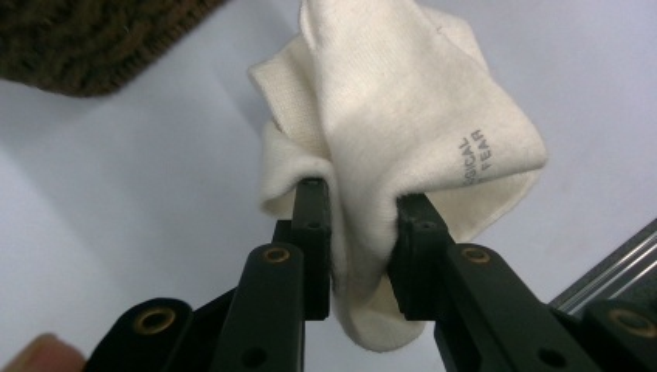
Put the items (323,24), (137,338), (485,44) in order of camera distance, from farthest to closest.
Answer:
(485,44)
(323,24)
(137,338)

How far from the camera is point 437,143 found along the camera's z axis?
8.8cm

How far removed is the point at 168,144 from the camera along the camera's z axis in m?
0.147

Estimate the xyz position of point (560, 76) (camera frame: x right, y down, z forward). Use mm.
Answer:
(109, -51, 157)

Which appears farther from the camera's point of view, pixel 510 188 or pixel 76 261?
pixel 76 261

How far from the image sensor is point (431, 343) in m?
0.163

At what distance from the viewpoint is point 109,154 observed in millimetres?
146

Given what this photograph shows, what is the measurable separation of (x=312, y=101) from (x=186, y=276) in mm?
100

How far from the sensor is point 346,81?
9.7 centimetres

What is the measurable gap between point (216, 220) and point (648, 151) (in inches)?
8.24

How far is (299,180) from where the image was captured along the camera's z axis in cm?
10.0

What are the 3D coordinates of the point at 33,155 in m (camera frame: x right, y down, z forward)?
(-0.127, -0.013, 0.144)

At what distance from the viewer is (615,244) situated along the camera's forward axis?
0.166 meters

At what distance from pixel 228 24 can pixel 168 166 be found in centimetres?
6.7

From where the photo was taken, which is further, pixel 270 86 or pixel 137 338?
pixel 270 86

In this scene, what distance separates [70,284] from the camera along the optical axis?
0.149 m

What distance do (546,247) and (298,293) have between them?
0.502 feet

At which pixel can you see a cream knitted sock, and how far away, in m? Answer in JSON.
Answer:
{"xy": [395, 132], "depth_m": 0.093}
